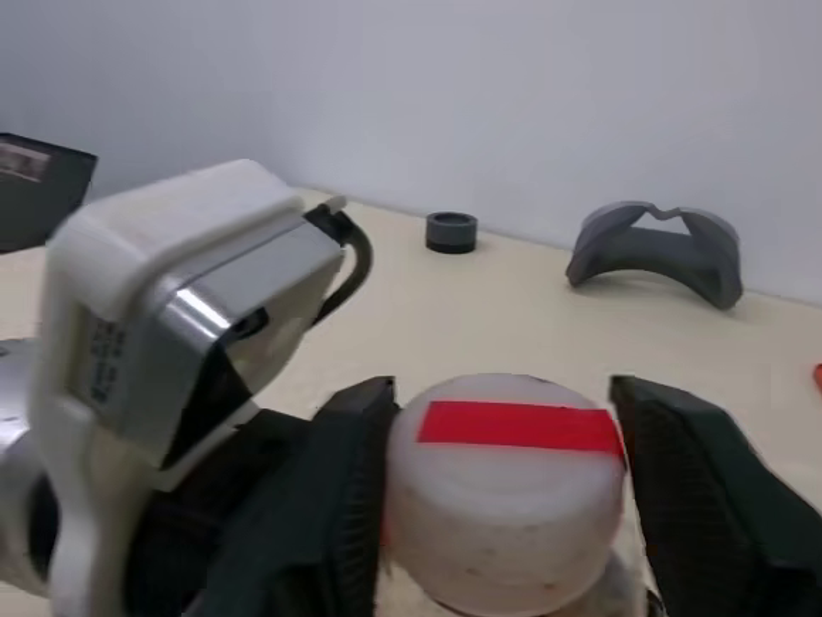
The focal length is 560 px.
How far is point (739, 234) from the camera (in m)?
0.587
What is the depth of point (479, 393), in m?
0.100
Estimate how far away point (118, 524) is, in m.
0.116
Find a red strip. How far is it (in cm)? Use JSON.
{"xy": [543, 426], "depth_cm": 9.2}
